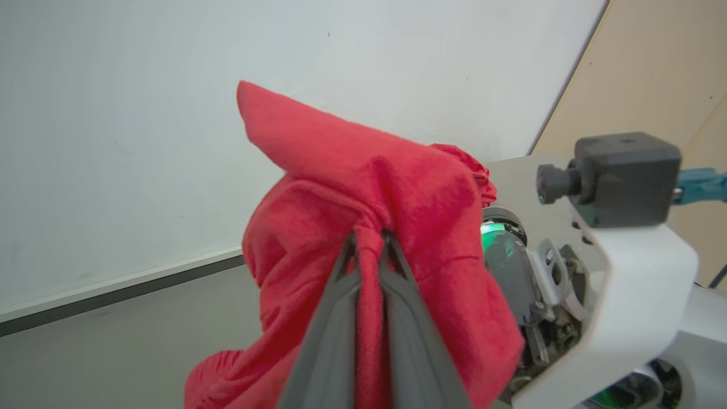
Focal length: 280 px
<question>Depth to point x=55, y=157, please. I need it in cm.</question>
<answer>Roughly 38.4cm</answer>
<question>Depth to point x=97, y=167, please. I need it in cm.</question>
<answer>Roughly 42.3cm</answer>
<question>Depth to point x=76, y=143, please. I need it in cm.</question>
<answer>Roughly 38.9cm</answer>
